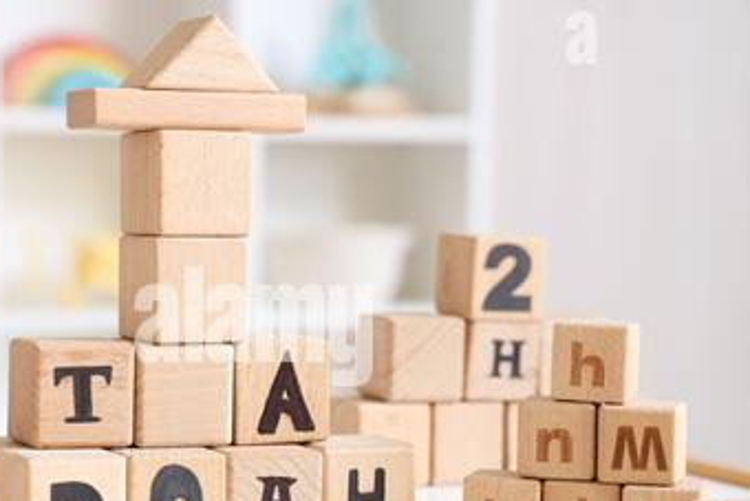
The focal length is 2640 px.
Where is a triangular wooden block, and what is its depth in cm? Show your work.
Location: (199, 62)
Edge pixels: (144, 58), (265, 73)
Size in the image = √((265 − 144)² + (73 − 58)²) = 122 px
True size ≈ 4.4 cm
Depth = focal length × true size ÷ size in the image = 2640 × 4.4 ÷ 122 = 95.2 cm
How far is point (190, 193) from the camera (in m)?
0.95
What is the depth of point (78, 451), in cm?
92.5
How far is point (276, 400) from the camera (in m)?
0.95
